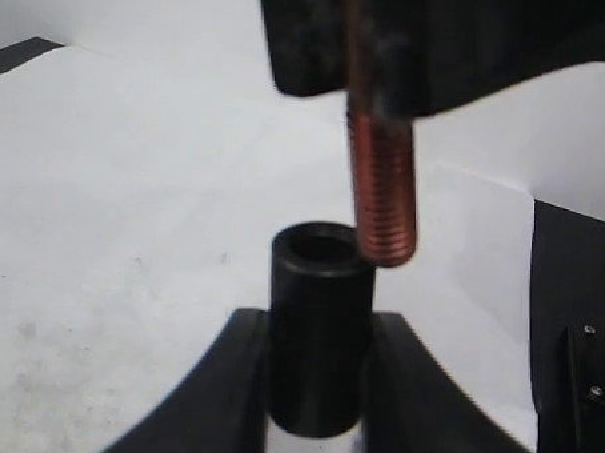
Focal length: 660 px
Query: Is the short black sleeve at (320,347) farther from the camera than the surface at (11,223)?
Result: no
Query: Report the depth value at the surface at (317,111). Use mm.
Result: It's about 774 millimetres away.
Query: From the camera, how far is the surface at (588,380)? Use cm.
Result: I'd say 47.4 centimetres.
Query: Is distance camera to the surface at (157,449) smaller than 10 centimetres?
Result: yes
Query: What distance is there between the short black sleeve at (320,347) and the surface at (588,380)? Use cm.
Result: roughly 42.4 centimetres
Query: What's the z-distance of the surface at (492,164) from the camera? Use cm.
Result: 73.1 centimetres.
